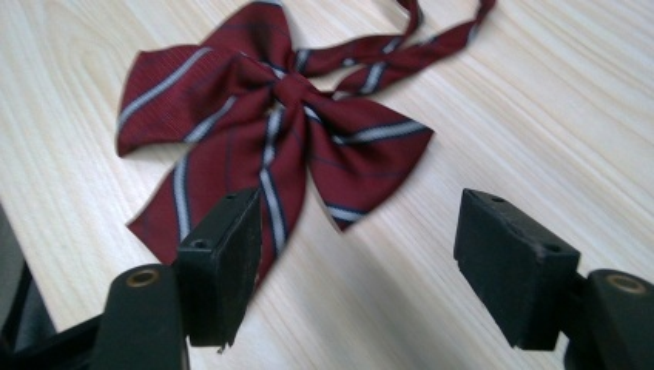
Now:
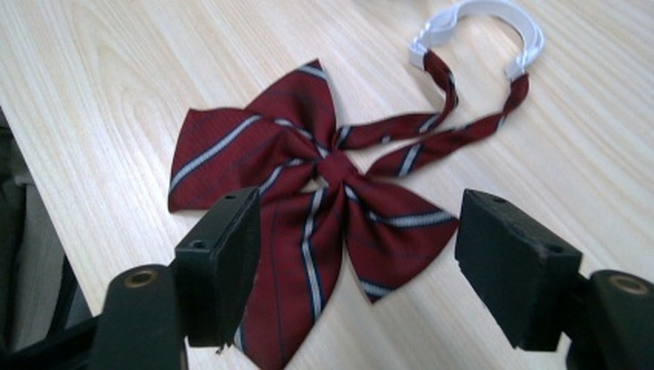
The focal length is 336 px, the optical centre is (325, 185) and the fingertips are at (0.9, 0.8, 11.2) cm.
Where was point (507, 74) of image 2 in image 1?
out of view
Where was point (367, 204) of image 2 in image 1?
[331, 124]
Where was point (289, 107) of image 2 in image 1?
[243, 37]
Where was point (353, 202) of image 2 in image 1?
[316, 123]
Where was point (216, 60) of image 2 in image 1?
[169, 5]
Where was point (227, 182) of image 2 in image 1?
[176, 111]
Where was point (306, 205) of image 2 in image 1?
[263, 131]
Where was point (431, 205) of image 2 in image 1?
[400, 116]
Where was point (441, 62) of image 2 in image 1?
out of view
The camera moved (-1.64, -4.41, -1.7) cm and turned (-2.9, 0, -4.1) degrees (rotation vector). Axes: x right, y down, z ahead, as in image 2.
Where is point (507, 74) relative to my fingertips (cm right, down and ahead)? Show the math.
In image 1: out of view, so can't triangulate
Depth ≈ 19.1 cm
Right of the camera = (x - centre x) · depth / focal length = (507 - 325) · 19.1 / 336 = 10.3 cm
Down from the camera = (y - centre y) · depth / focal length = (74 - 185) · 19.1 / 336 = -6.3 cm
Offset = (right, down, depth) - fingertips = (10.3, -6.3, 19.1) - (0.9, 0.8, 11.2) = (9.4, -7.1, 7.9) cm
Between the fingers? no
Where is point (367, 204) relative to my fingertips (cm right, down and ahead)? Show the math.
In image 1: (331, 124)
Lens distortion: small
Without the rotation = (331, 124) rotated by (2.9, 0, 4.1) degrees = (336, 107)
Shift in y = 107 - 204 = -97 px
Pixels from centre = 107 - 185 = -78 px
Depth = (focal length · move down - pixels from centre · move ahead) / shift = (336 · (-4.41) - (-78) · (-1.7)) / (-97) = (-1481.76 - 132.6) / (-97) = -1614.36 / (-97) = 16.6 cm
Right of the camera = (x - centre x) · depth / focal length = (367 - 325) · 16.6 / 336 = 2.1 cm
Down from the camera = (y - centre y) · depth / focal length = (204 - 185) · 16.6 / 336 = 0.9 cm
Offset = (right, down, depth) - fingertips = (2.1, 0.9, 16.6) - (0.9, 0.8, 11.2) = (1.2, 0.1, 5.4) cm
Between the fingers? no
